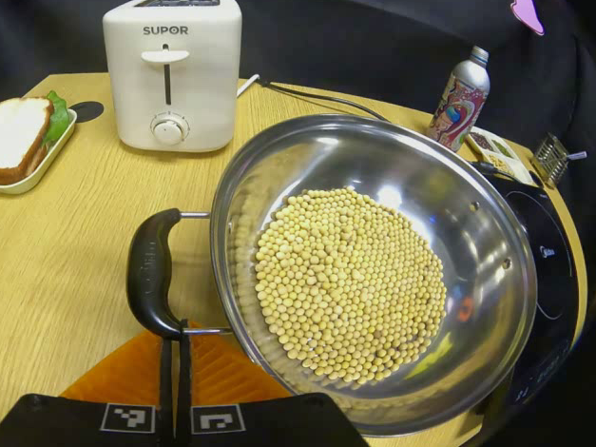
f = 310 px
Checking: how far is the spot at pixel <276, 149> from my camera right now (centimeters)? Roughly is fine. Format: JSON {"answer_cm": 21}
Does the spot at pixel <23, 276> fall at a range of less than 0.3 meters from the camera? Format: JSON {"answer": true}
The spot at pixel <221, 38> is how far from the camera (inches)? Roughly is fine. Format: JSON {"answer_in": 7}
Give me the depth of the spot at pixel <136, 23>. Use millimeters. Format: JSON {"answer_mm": 148}
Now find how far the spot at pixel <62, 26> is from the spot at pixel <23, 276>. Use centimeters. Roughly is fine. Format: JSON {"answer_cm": 51}
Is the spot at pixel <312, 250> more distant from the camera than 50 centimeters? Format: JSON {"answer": false}
